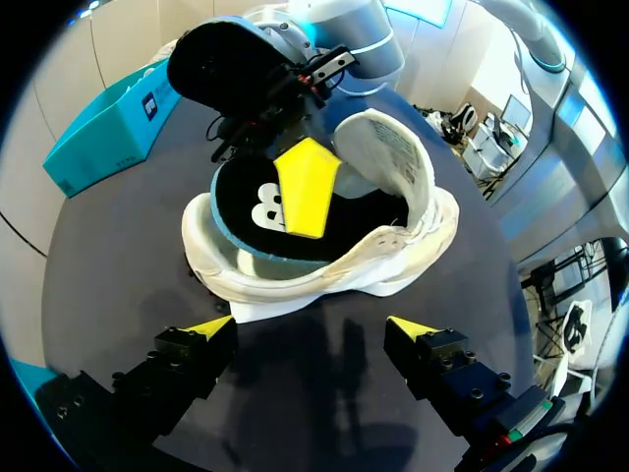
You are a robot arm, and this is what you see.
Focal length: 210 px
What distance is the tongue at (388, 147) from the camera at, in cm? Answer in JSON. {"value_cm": 9.9}
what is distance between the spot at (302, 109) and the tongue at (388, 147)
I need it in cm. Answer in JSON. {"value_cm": 5.2}
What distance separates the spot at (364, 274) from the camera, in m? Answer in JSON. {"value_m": 0.147}
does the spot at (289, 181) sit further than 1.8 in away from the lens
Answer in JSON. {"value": true}
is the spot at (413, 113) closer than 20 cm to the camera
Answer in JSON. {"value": false}
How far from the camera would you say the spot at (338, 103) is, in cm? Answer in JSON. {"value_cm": 39.1}
